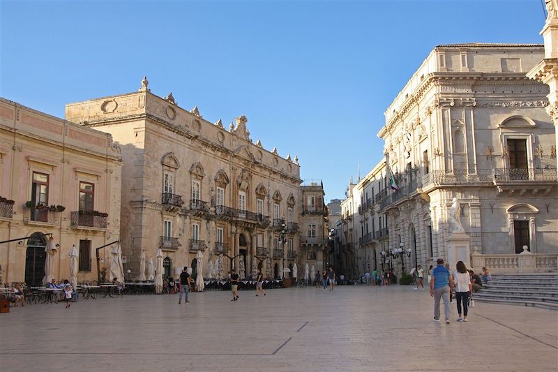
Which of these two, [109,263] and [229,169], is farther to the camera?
[229,169]

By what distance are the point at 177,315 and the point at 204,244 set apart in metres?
24.0

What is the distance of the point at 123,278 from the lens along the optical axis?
27.2 m

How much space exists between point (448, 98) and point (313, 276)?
23.1 meters

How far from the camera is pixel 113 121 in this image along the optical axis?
111 ft

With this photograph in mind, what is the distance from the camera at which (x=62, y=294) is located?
23141mm

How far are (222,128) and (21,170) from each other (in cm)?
1961

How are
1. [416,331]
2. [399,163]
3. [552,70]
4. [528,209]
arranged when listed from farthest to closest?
[399,163] > [528,209] > [552,70] > [416,331]

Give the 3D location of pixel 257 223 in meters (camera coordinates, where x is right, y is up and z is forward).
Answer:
(-1.71, -3.02, 46.09)

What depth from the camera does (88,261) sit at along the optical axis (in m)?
27.8

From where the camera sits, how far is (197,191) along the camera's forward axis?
38719 mm

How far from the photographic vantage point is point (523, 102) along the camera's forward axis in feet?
104

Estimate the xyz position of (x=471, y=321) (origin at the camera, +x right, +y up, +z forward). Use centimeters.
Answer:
(401, -281, 1193)

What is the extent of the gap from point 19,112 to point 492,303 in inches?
800

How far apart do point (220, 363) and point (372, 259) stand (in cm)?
4883

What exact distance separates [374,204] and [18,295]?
37.4 metres

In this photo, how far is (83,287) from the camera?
2459cm

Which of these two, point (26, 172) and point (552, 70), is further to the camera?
point (26, 172)

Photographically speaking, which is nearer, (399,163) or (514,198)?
(514,198)

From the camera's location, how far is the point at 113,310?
661 inches

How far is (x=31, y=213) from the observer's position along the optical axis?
24828mm

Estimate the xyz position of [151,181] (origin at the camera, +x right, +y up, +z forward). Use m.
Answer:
(-7.50, 0.29, 33.66)

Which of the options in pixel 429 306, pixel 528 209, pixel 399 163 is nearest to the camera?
pixel 429 306
